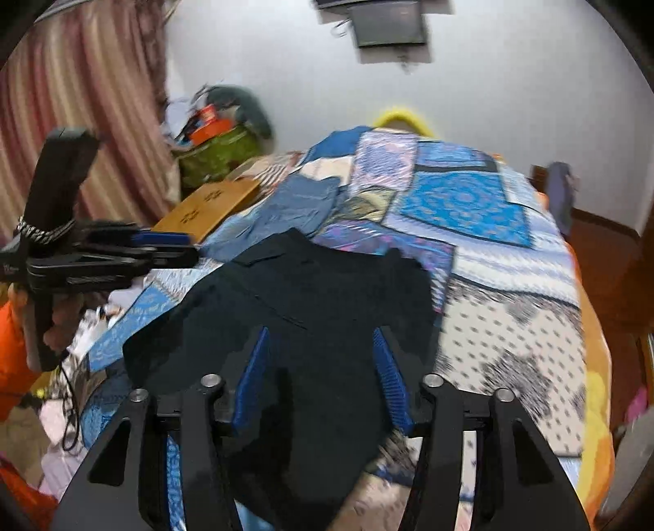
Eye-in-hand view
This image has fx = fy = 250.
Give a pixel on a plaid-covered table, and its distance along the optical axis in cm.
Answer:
Not found.
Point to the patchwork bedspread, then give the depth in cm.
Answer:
[462, 204], 42cm
